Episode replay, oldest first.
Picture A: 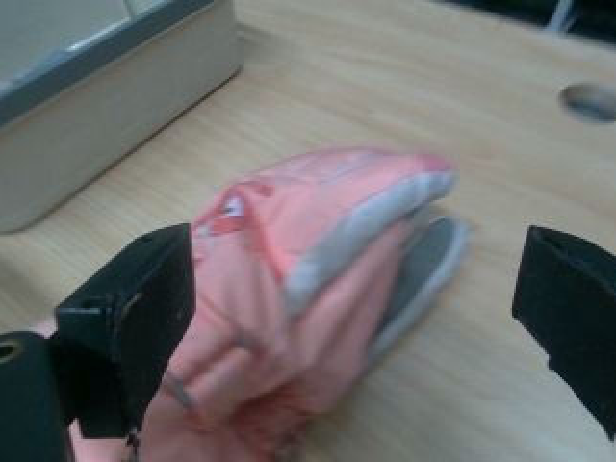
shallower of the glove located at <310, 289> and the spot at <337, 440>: The glove located at <310, 289>.
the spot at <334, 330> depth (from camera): 16.0cm.
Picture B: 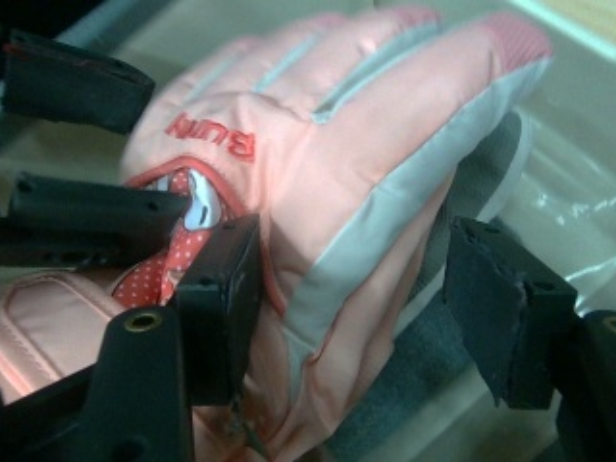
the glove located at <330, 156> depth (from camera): 8.4cm.
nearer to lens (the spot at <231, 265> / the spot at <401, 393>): The spot at <231, 265>.
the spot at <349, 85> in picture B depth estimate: 9.0cm.
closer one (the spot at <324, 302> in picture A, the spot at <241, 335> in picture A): The spot at <241, 335> in picture A.
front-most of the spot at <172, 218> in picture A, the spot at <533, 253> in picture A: The spot at <533, 253> in picture A.
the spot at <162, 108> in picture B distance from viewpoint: 10.5cm.
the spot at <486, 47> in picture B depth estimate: 8.8cm.
